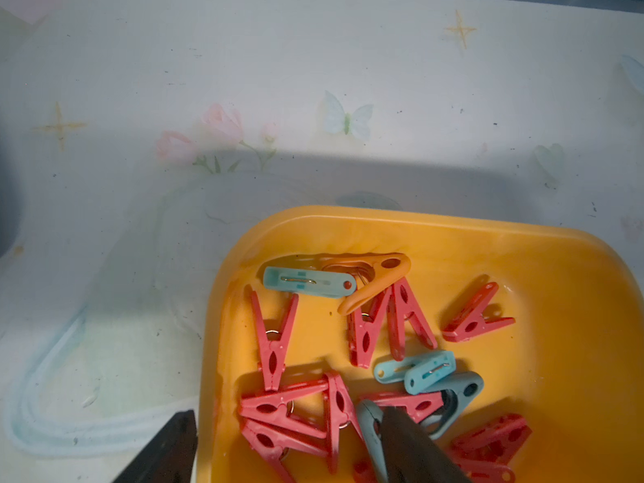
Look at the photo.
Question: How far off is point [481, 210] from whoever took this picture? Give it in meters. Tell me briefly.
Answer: From the viewpoint of this photo, point [481, 210] is 0.245 meters away.

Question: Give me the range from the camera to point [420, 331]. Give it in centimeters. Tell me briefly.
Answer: The camera sees point [420, 331] at a depth of 20.0 centimeters.

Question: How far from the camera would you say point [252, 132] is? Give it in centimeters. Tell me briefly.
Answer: Point [252, 132] has a depth from the camera of 19.5 centimeters.

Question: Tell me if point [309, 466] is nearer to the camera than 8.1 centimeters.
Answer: no

